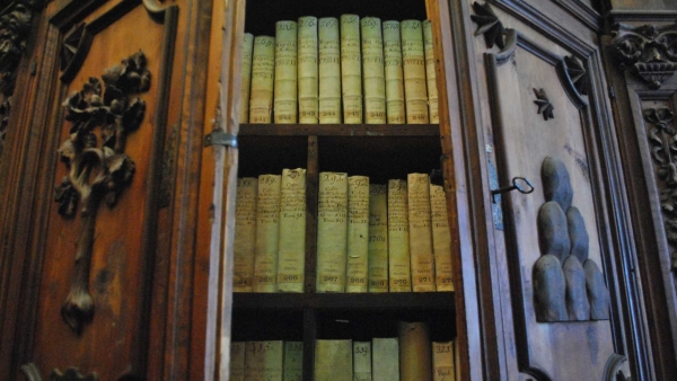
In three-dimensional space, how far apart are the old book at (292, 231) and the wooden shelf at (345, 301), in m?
0.23 meters
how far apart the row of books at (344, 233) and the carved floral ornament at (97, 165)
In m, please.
0.63 meters
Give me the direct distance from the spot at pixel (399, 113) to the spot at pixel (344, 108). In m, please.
0.15 meters
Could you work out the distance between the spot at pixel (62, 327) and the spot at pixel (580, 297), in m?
1.20 meters
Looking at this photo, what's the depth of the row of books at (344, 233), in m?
1.92 meters
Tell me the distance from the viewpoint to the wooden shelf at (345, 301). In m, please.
1.82 meters
